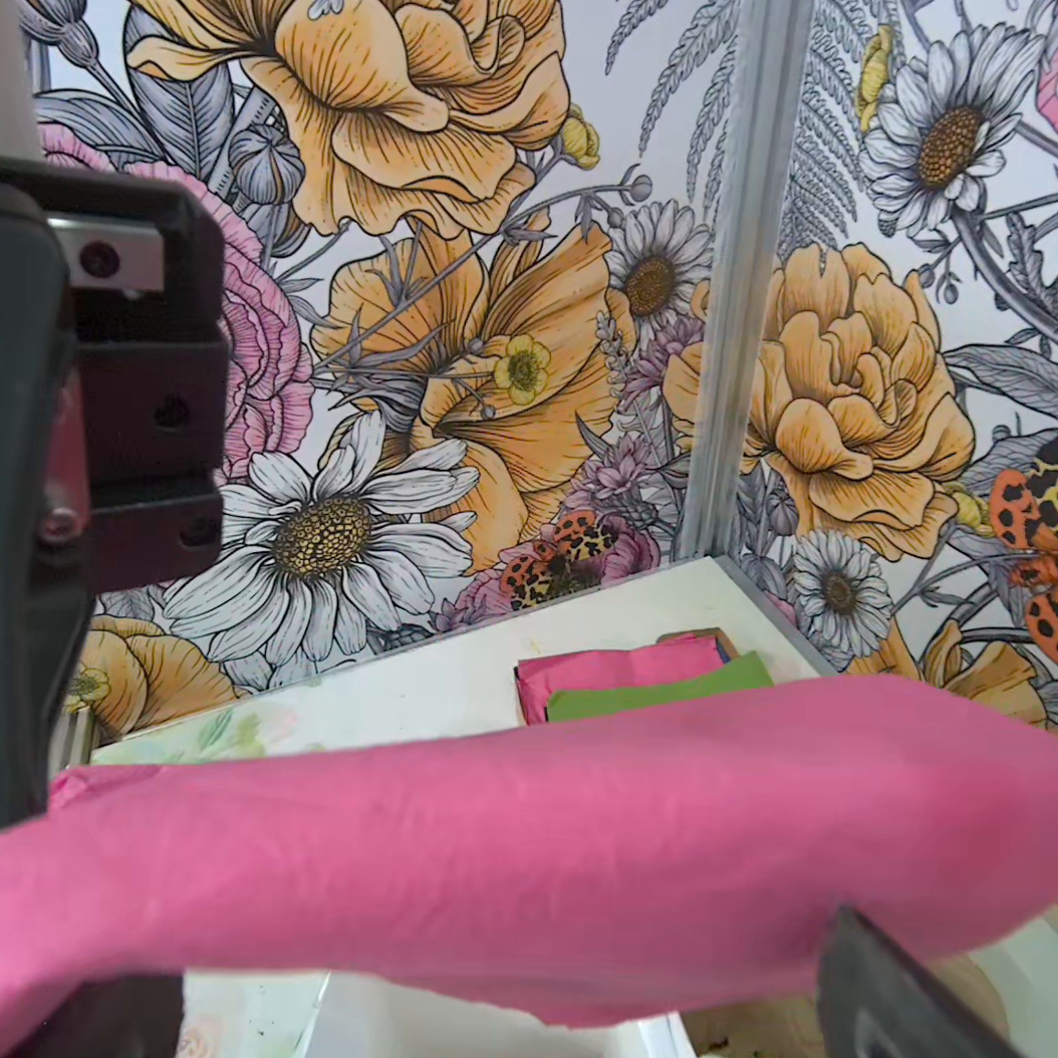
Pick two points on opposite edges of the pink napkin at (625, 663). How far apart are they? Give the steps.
Physical size ≈ 19.6 cm
Opposite edges: (519, 695), (713, 638)
Size in pixels = √((713 − 519)² + (695 − 638)²) = 202 px
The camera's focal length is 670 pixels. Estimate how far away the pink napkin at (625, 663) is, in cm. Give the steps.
Distance from the camera = focal length × physical size ÷ size in pixels = 670 × 19.6 ÷ 202 = 65.0 cm
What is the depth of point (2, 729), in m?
0.064
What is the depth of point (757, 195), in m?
0.619
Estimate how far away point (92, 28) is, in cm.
42.8
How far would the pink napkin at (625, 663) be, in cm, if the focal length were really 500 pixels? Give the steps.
Distance from the camera = focal length × physical size ÷ size in pixels = 500 × 19.6 ÷ 202 = 48.5 cm
